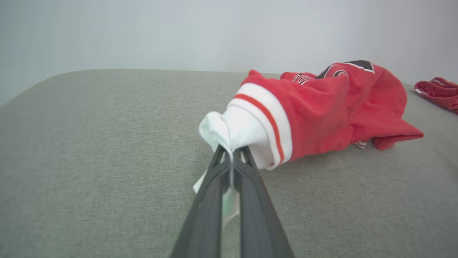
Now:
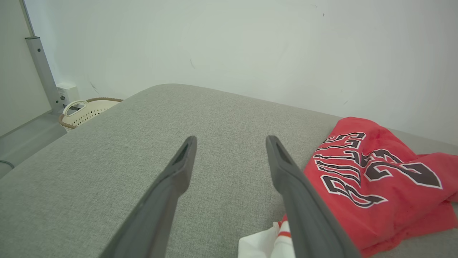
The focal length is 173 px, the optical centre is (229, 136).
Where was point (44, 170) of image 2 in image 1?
out of view
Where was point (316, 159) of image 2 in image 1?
hidden
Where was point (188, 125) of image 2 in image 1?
[76, 129]
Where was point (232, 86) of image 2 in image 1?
[156, 61]
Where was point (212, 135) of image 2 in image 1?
[114, 136]
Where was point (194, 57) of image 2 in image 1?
[94, 31]
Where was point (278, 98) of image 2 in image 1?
[213, 66]
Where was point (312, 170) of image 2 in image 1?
hidden
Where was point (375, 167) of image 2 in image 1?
hidden
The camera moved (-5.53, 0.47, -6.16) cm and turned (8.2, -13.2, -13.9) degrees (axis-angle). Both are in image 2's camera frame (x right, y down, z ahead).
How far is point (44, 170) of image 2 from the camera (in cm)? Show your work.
In image 1: out of view, so can't triangulate
Depth ≈ 19.6 cm
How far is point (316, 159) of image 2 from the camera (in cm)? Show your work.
In image 1: hidden, so can't triangulate
Depth ≈ 22.3 cm
